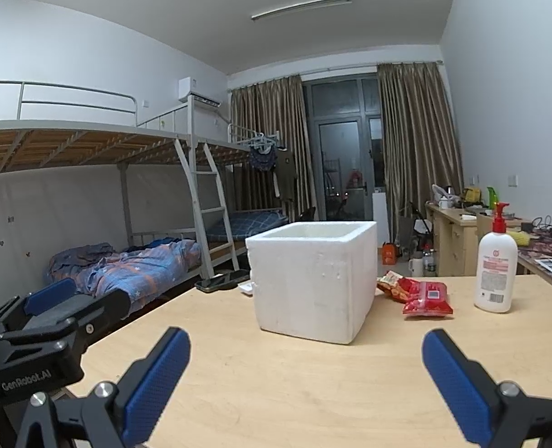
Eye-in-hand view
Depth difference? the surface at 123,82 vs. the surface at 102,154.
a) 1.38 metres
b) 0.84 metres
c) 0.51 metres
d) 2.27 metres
c) 0.51 metres
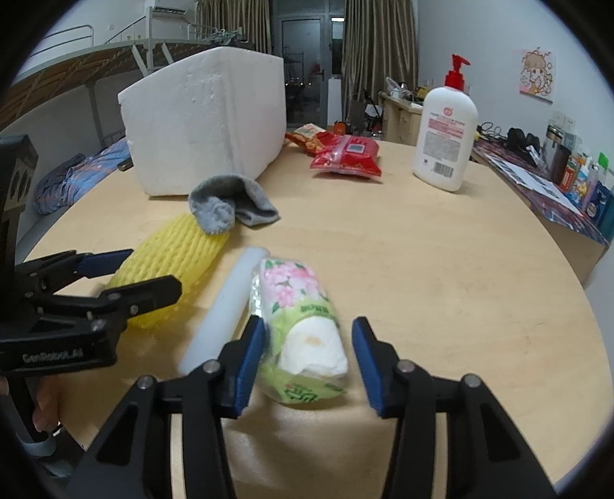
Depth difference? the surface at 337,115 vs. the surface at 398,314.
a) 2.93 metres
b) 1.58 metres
a) 2.93 metres
